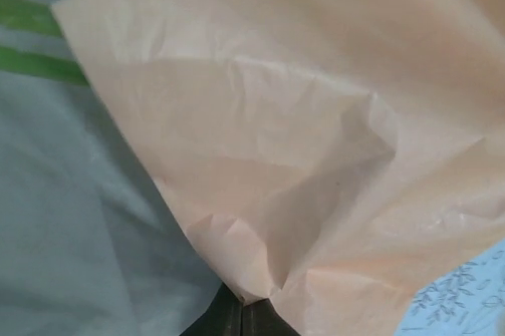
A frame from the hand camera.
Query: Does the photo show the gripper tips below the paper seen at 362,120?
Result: Yes.
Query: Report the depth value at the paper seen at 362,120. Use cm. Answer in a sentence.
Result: The picture puts the paper seen at 362,120 at a depth of 12.8 cm.
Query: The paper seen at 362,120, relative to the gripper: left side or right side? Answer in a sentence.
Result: To reach the paper seen at 362,120, the hand has to go right.
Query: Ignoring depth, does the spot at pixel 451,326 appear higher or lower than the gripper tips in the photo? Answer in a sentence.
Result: The spot at pixel 451,326 is lower in the photo.
